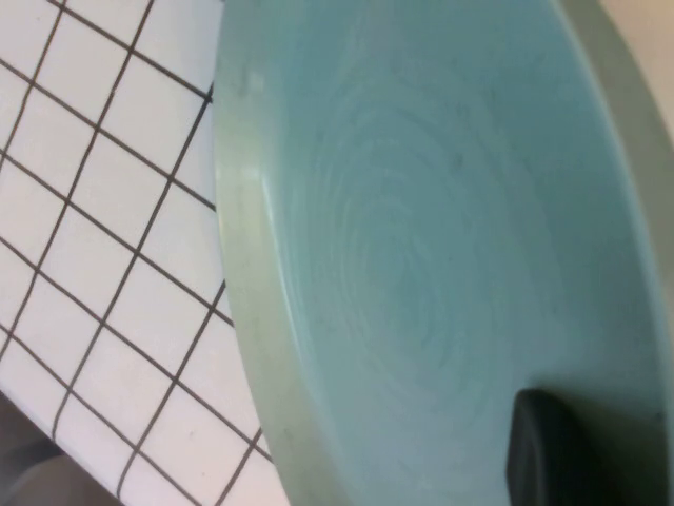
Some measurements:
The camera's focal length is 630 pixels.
The actual distance between the spot at pixel (103, 23) and the spot at pixel (156, 143) is close to 0.07 meters.
The depth at the spot at pixel (111, 364) is 0.36 meters.
From where the picture was taken, the spot at pixel (221, 392) is about 0.33 meters away.
